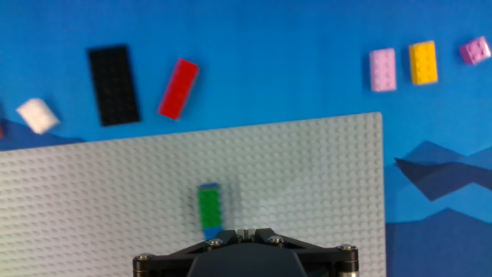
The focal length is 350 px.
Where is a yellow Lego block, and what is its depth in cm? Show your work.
Position in the image: (423, 50)
Opposite edges: (421, 42), (425, 83)
Apparent size = √((425 - 421)² + (83 - 42)²) = 41 px
Real size ≈ 3.2 cm
Depth = focal length · real size / apparent size = 350 · 3.2 / 41 = 27.3 cm
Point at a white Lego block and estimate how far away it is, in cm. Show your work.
Position in the image: (34, 111)
Opposite edges: (26, 101), (48, 129)
Apparent size = √((48 - 26)² + (129 - 101)²) = 36 px
Real size ≈ 2.7 cm
Depth = focal length · real size / apparent size = 350 · 2.7 / 36 = 26.3 cm
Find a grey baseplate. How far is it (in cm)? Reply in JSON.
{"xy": [100, 201], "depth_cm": 29.8}
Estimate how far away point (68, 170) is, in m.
0.29
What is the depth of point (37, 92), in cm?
28.4
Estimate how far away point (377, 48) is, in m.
0.29
